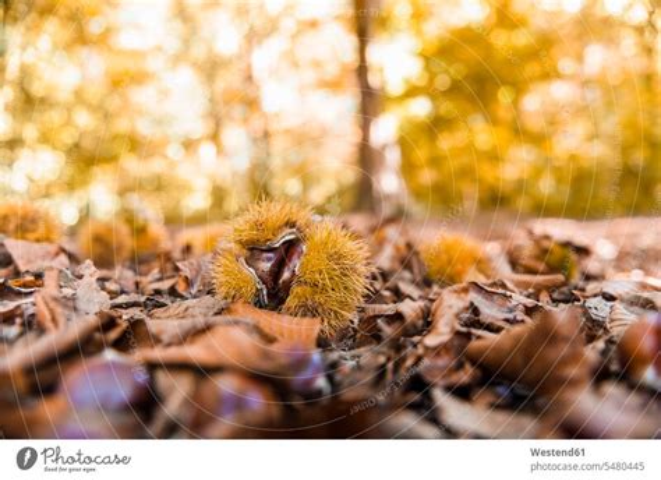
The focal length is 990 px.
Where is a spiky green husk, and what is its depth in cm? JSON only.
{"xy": [317, 265], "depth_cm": 39.8}
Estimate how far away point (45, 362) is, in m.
0.376
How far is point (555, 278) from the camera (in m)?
0.471
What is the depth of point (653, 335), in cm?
39.2
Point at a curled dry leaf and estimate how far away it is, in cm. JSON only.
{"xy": [223, 350], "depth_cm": 37.5}
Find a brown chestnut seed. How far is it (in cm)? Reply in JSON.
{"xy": [275, 268], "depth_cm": 40.4}
